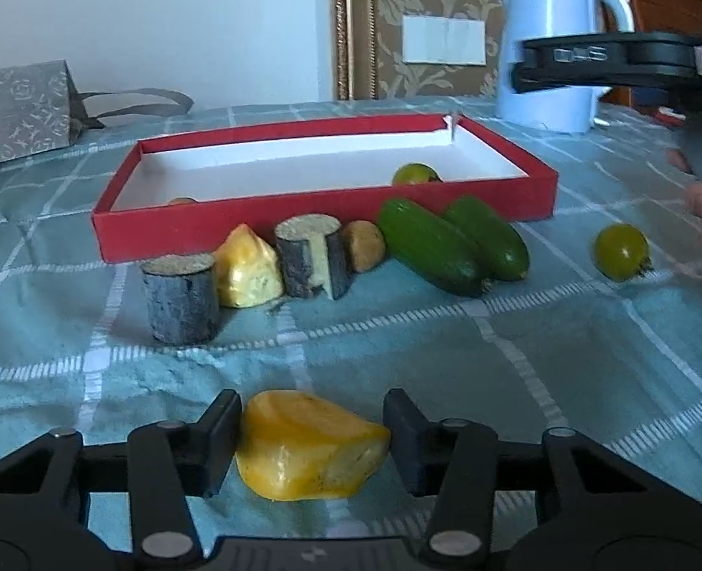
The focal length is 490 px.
Please compute the straight-line distance between point (587, 52) and point (408, 41). Report lengths in centimeters. -> 71.5
Ranking point (609, 5) and point (287, 68) by distance from the camera, which comes out farther? -> point (287, 68)
What's farther from the viewpoint: point (408, 41) or point (221, 452)? -> point (408, 41)
